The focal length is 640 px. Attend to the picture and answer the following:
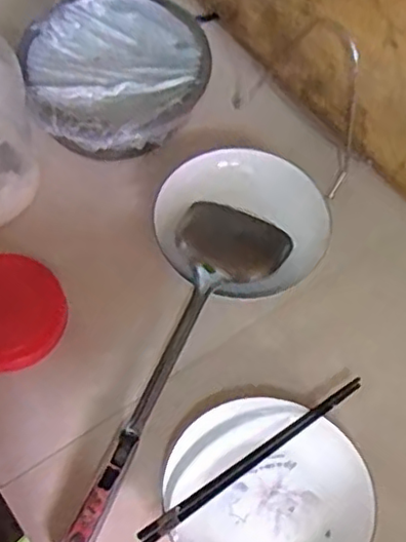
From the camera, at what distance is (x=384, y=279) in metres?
0.683

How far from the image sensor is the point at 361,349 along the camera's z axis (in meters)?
0.644

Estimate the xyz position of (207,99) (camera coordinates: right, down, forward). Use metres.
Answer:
(0.000, -0.185, 0.760)

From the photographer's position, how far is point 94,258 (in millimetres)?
676

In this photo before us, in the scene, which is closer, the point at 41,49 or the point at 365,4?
the point at 365,4

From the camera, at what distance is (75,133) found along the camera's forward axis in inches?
25.70

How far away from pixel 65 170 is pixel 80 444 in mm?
296

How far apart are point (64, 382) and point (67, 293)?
100 millimetres

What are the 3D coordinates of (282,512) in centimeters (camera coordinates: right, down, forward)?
(6.8, 20.7, 54.1)

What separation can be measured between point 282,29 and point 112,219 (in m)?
0.253

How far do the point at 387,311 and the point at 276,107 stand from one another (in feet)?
0.859

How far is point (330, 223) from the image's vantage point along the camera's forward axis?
0.669 metres

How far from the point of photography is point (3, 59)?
57.4 centimetres

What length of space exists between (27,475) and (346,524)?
280 millimetres

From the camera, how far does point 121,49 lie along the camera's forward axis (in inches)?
29.42

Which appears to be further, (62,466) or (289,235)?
(289,235)

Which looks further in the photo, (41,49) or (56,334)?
(41,49)

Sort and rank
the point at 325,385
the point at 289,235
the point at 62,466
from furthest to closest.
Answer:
the point at 289,235 > the point at 325,385 > the point at 62,466

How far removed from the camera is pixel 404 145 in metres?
0.658

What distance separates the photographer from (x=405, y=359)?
64.3cm

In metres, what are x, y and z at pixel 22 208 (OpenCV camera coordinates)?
(-0.194, -0.065, 0.683)

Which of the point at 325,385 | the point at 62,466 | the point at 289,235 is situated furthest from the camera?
the point at 289,235

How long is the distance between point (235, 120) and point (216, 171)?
99 mm
